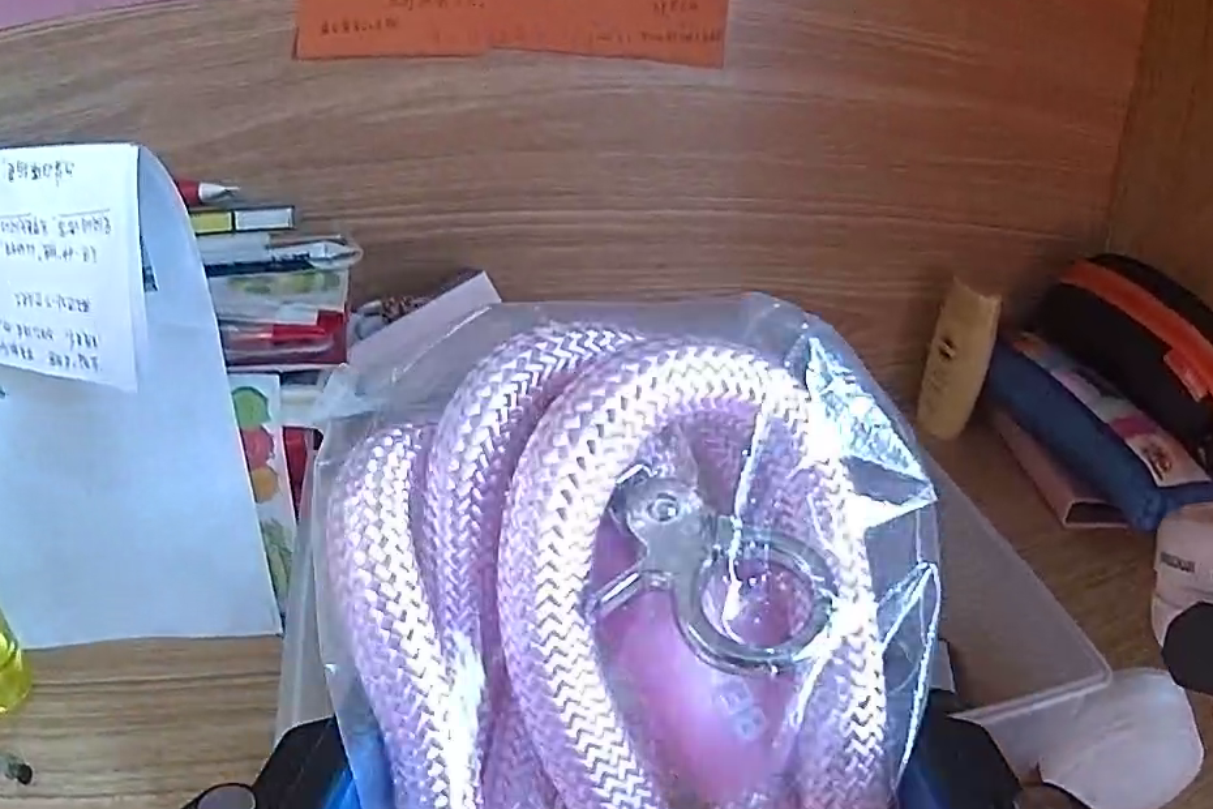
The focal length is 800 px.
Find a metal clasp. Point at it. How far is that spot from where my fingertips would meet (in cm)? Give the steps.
Where the fingertips would meet: pixel (635, 653), depth ≈ 13.1 cm
Metal clasp: pixel (684, 544), depth ≈ 9.0 cm
Ahead = object depth − fingertip depth = 9.0 − 13.1 = -4.1 cm
Right of the fingertips ≈ 0.6 cm
Down from the fingertips ≈ -2.3 cm
Straight-line distance = √(ahead² + right² + down²) = √((-4.1)² + 0.6² + (-2.3)²) = 4.7 cm
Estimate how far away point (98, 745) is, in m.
0.240
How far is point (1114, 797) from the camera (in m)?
0.222
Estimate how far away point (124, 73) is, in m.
0.280
